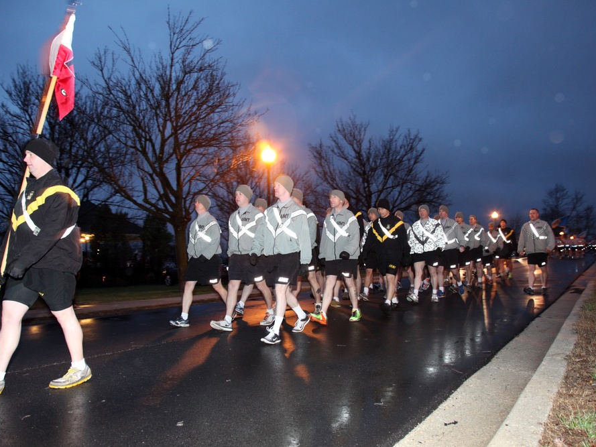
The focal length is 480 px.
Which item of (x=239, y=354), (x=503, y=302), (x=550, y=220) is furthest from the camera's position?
(x=550, y=220)

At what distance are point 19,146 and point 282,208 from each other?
15.7 m

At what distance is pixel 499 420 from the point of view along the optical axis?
3.23 meters

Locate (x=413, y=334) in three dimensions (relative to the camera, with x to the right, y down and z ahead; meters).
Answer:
(1.60, 1.53, 6.59)

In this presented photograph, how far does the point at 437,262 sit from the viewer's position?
10.4 m

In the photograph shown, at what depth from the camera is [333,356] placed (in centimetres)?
524

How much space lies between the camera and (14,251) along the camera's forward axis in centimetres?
400

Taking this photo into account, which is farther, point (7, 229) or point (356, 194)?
point (356, 194)

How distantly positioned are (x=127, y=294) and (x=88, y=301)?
7.87 feet

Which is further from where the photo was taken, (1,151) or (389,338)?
(1,151)

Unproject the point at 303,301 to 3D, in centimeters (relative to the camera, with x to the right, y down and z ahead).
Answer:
(13, 189, 1154)

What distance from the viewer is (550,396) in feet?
11.2

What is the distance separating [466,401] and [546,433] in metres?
0.79

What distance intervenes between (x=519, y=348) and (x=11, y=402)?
4962mm

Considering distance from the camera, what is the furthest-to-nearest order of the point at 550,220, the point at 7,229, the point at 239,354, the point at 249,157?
the point at 550,220 → the point at 249,157 → the point at 239,354 → the point at 7,229

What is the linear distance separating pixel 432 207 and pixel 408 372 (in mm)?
23552

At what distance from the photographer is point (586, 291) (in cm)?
1108

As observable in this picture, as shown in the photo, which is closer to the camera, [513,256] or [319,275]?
[319,275]

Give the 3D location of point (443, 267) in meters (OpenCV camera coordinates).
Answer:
(3.48, 1.04, 11.38)

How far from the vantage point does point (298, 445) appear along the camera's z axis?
2963mm

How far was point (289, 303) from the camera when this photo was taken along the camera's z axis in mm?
6699

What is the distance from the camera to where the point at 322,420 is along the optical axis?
3367mm

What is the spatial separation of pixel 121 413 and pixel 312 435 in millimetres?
1467
